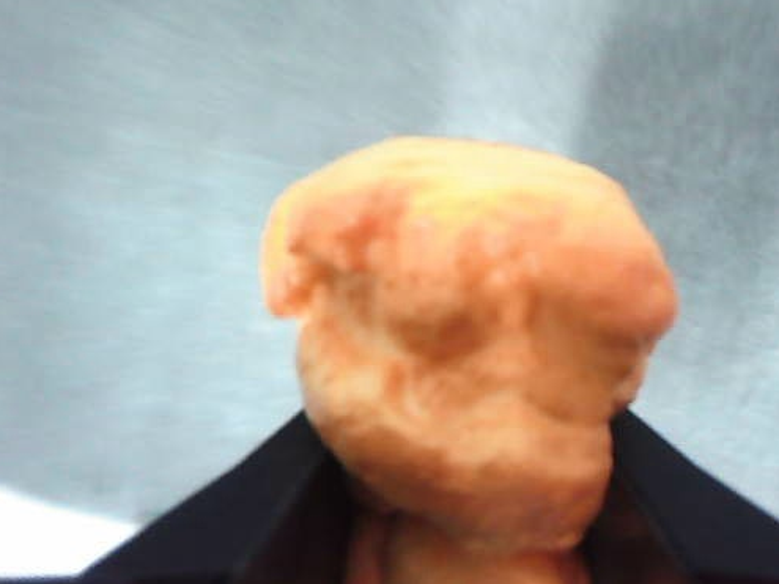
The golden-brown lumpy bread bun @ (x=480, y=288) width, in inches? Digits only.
1.8
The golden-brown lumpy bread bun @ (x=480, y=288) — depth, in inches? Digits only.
2.9
